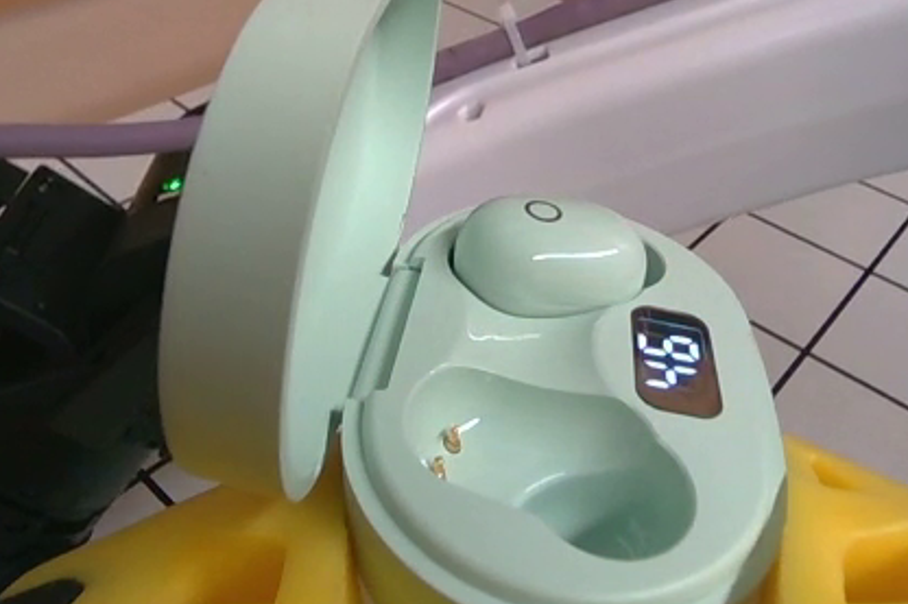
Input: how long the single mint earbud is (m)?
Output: 0.021 metres
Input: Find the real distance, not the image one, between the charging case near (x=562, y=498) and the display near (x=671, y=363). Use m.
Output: 0.017 metres
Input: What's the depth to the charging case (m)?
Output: 0.077 metres
